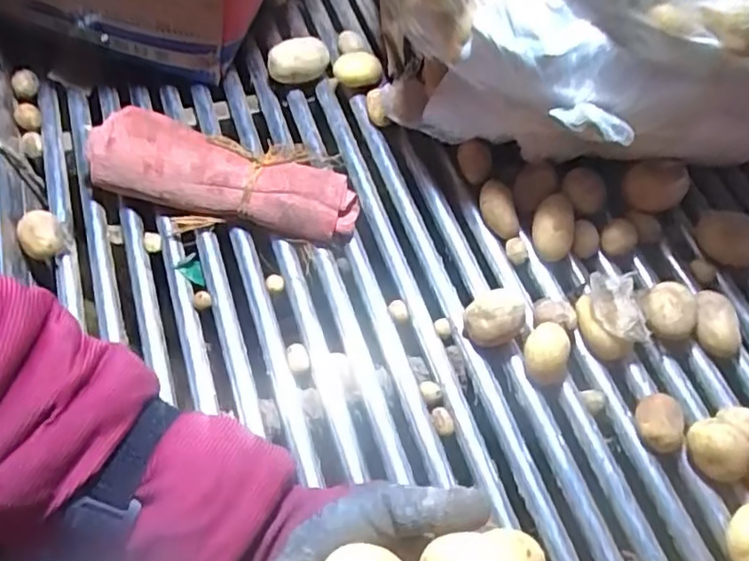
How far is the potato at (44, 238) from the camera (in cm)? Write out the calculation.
Edge pixels: (41, 209), (41, 260)
Real span ≈ 4.4 cm
Apparent span = 260 - 209 = 51 px
Focal length ≈ 620 px
Distance = focal length · real span / apparent span = 620 · 4.4 / 51 = 53.5 cm
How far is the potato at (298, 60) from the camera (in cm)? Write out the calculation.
Edge pixels: (267, 61), (330, 61)
Real span ≈ 6.5 cm
Apparent span = 330 - 267 = 63 px
Distance = focal length · real span / apparent span = 620 · 6.5 / 63 = 64.0 cm
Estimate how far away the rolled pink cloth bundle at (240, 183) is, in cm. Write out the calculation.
Edge pixels: (87, 136), (355, 226)
Real span ≈ 25.5 cm
Apparent span = √((355 - 87)² + (226 - 136)²) = 283 px
Distance = focal length · real span / apparent span = 620 · 25.5 / 283 = 55.9 cm
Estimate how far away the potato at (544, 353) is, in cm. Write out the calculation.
Edge pixels: (548, 321), (548, 385)
Real span ≈ 5.1 cm
Apparent span = 385 - 321 = 64 px
Distance = focal length · real span / apparent span = 620 · 5.1 / 64 = 49.4 cm
